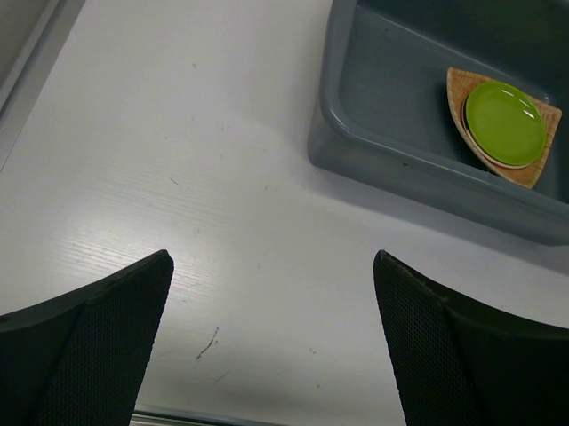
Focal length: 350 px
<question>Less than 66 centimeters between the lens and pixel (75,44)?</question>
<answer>Yes</answer>
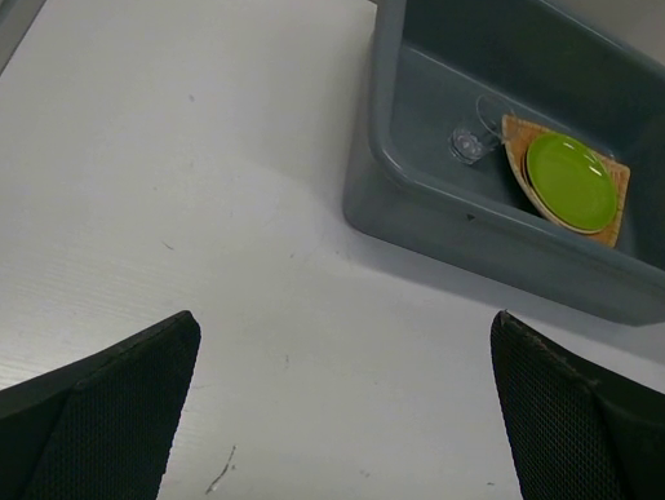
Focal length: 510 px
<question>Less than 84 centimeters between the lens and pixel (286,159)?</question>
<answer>Yes</answer>
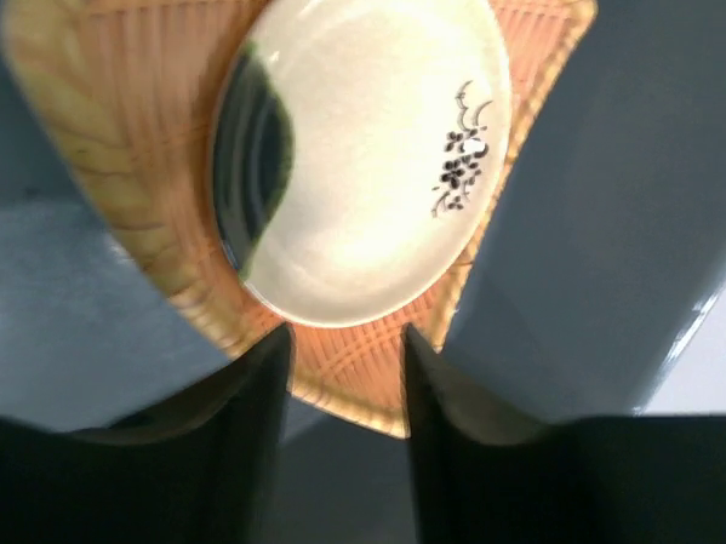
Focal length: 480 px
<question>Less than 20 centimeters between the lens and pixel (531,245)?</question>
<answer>No</answer>
